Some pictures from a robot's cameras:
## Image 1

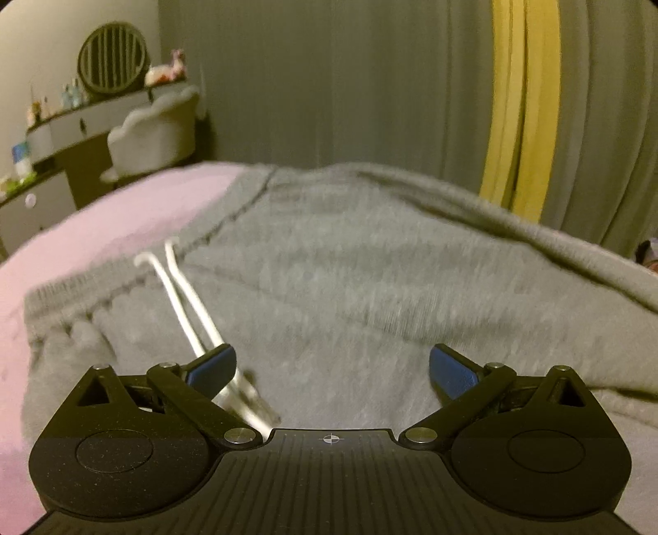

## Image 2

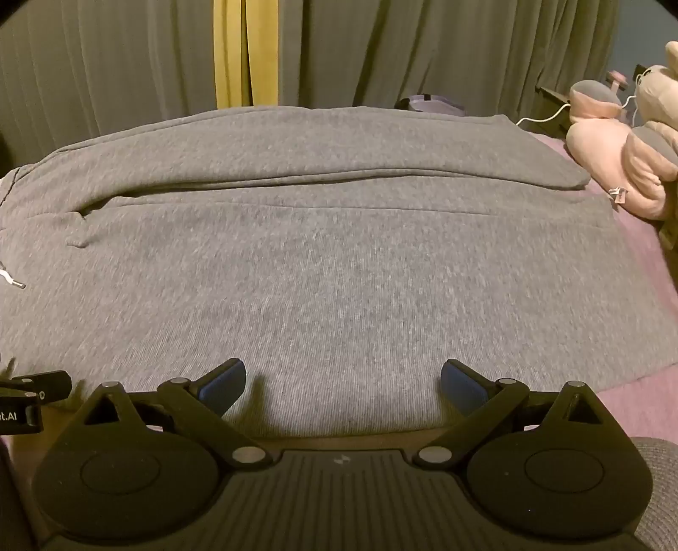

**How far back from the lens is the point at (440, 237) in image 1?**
about 22.9 cm

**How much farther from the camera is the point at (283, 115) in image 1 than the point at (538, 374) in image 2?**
95.7 cm

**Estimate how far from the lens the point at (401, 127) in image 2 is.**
about 36.1 cm

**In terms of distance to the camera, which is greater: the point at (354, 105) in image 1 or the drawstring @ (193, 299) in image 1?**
the point at (354, 105) in image 1

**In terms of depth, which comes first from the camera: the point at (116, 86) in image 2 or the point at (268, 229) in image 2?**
the point at (268, 229) in image 2

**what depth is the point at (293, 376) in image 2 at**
about 17.7 cm

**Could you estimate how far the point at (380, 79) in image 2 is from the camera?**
about 93.1 cm

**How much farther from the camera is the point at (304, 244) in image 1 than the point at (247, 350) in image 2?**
3.4 cm

